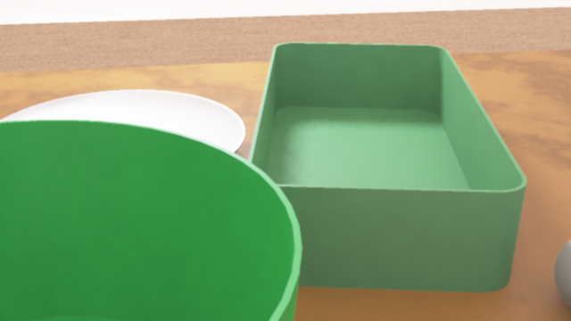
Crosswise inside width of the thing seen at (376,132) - 14.1 centimeters
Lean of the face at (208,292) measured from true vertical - 13°
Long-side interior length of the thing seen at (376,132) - 26.8 centimeters
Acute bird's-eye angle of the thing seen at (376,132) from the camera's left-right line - 87°
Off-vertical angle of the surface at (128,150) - 4°
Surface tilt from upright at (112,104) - 53°
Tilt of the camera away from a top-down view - 65°
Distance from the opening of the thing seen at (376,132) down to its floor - 5.8 centimeters
